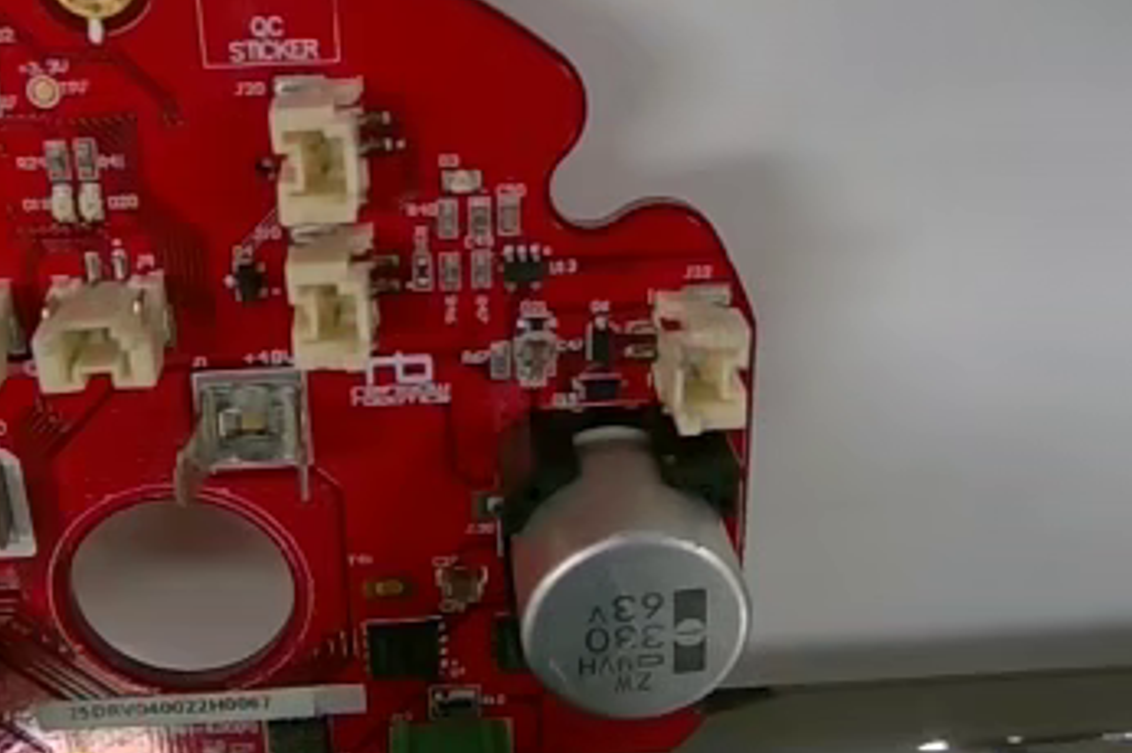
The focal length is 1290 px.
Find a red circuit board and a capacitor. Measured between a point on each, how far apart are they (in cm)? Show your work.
Red circuit board: at (462, 132), depth ≈ 10.1 cm
Capacitor: at (616, 590), depth ≈ 10.2 cm
Offset in the image plane ≈ 3.8 cm
Depth offset = 10.2 − 10.1 = 0.1 cm
Total distance = √(offset in the image plane² + depth offset²) = √(3.8² + 0.1²) = 3.8 cm
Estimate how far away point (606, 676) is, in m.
0.11
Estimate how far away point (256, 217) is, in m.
0.10
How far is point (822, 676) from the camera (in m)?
0.14
